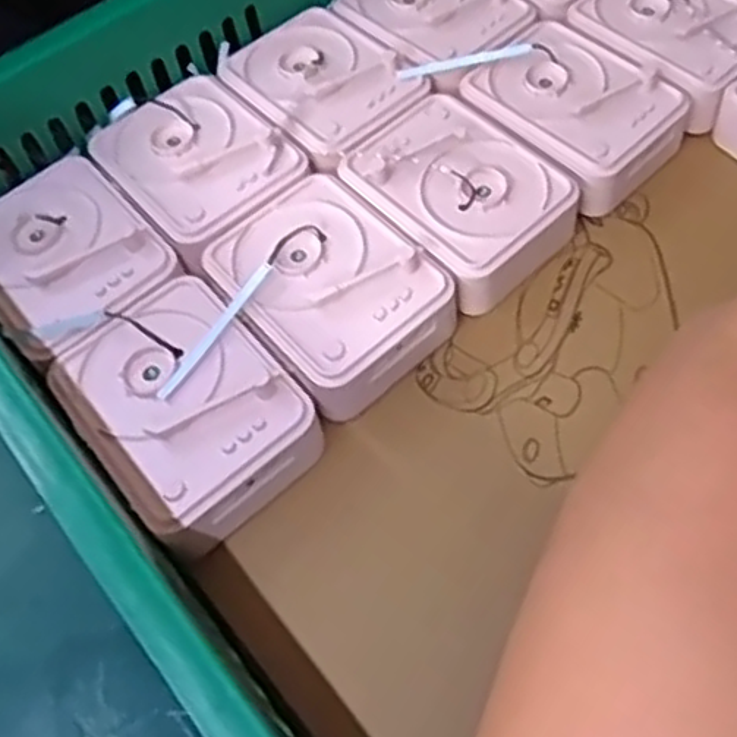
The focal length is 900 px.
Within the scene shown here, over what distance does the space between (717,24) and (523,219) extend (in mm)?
211

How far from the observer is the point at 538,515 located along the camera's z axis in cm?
46.5

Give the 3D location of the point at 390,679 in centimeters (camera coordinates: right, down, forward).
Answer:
(1.1, 13.9, 44.2)

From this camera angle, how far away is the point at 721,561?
27.9cm

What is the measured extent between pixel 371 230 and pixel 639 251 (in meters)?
0.17

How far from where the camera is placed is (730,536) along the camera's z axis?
279 millimetres

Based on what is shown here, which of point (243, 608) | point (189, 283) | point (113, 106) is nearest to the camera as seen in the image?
point (243, 608)

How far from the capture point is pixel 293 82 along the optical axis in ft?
1.88

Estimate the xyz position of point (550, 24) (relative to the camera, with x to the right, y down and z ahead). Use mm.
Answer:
(125, -237, 588)

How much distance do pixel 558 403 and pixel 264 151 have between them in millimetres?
231

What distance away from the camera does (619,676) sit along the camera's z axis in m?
0.27

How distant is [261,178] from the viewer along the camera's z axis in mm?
536

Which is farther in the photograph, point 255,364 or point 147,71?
point 147,71

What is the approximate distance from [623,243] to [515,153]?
8.7 centimetres

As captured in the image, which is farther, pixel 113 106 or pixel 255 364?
pixel 113 106

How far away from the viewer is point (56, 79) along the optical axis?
53.6 cm

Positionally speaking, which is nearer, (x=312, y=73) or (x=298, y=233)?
(x=298, y=233)

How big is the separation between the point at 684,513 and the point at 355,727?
0.698ft

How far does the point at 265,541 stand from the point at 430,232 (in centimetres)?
18.6

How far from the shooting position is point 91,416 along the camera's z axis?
0.47 m

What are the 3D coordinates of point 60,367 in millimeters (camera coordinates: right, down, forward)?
(-161, -3, 488)

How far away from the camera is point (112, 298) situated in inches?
20.15

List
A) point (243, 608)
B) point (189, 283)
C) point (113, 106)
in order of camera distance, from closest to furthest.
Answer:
point (243, 608), point (189, 283), point (113, 106)
